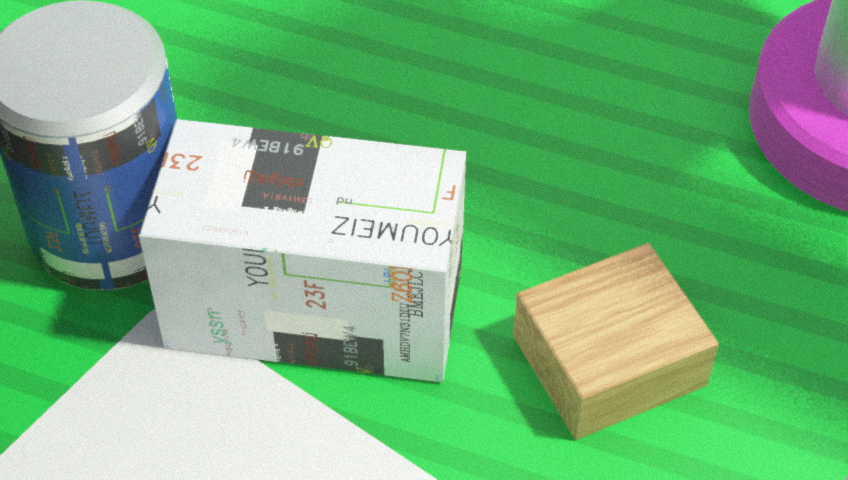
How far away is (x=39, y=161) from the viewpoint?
0.626 m

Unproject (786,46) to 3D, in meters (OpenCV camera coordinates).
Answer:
(0.169, -0.090, 0.741)

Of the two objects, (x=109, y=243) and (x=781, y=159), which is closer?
(x=109, y=243)

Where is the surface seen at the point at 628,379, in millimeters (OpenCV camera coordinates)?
(81, 55, 632)

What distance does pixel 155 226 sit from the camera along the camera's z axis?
0.617 meters

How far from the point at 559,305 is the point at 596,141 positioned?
0.410 feet

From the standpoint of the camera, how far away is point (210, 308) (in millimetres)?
648

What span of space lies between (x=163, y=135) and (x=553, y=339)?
178 millimetres

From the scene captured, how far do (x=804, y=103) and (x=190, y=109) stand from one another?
287 mm

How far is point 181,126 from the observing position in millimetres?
648

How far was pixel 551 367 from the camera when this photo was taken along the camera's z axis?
649 mm

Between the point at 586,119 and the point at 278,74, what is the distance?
0.496 feet

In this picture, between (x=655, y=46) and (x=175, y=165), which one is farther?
(x=655, y=46)

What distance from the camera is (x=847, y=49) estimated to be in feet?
2.272

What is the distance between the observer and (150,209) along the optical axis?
62.2cm

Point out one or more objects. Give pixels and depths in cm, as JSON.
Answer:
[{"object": "block", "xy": [613, 340], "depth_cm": 64.3}]

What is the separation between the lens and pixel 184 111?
2.499ft

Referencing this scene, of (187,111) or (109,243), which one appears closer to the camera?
(109,243)
